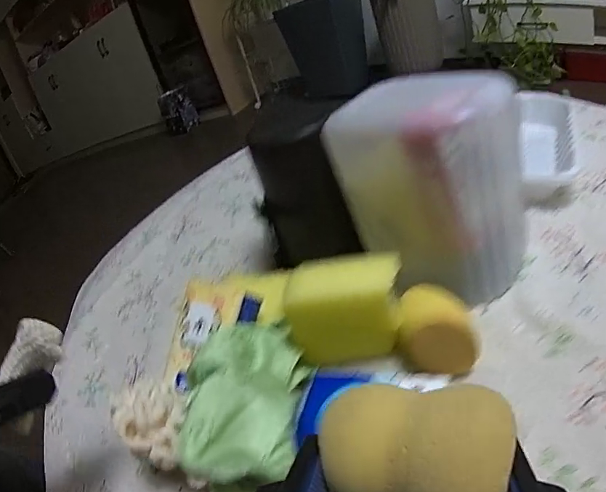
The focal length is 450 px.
Operator: How far away does pixel (70, 183) sit from the point where this was shot in m?
Robot: 3.022
Operator: depth from camera for pixel (489, 425)
I need it in m.
Robot: 0.083
Operator: In three-dimensional space, how far apart are pixel (129, 397) and pixel (126, 303) in m?
Robot: 0.205
Operator: Pixel (126, 303) and pixel (293, 363): which of them is farther from the lens?
Robot: pixel (126, 303)
